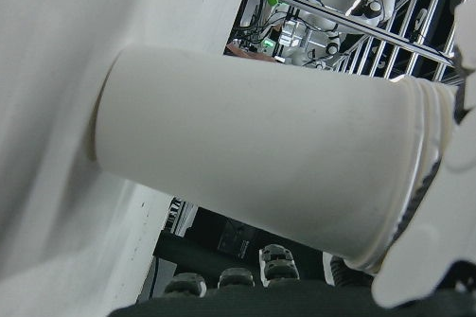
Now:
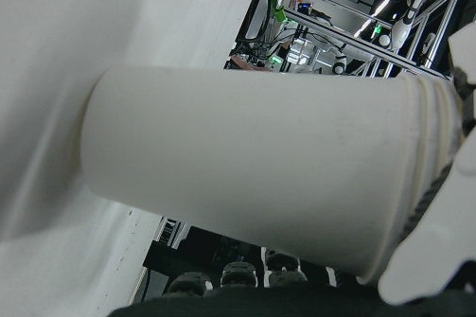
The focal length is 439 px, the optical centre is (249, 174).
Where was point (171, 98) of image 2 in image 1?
[187, 98]
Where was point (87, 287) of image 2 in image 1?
[106, 277]
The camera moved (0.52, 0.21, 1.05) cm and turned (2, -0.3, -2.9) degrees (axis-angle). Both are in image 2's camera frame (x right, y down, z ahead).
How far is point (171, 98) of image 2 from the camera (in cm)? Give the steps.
Match in image 1: (187, 98)
Lens distortion: small
Corrected for the turn = (187, 98) rotated by (-2, 0.3, 2.9) degrees = (193, 111)
Disparity in x = 193 - 171 = 22 px
Pixels from centre = 193 - 249 = -56 px
Depth = (focal length * move right - pixels from centre * move ahead) / disparity = (439 * 0.52 - (-56) * 1.05) / 22 = (228.28 - (-58.8)) / 22 = 287.08 / 22 = 13.0 cm
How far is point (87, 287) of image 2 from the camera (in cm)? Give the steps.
Match in image 1: (106, 277)
Lens distortion: small
Corrected for the turn = (106, 277) rotated by (-2, 0.3, 2.9) degrees = (102, 286)
Disparity in x = 102 - 87 = 15 px
Pixels from centre = 102 - 249 = -147 px
Depth = (focal length * move right - pixels from centre * move ahead) / disparity = (439 * 0.52 - (-147) * 1.05) / 15 = (228.28 - (-154.35)) / 15 = 382.63 / 15 = 25.5 cm
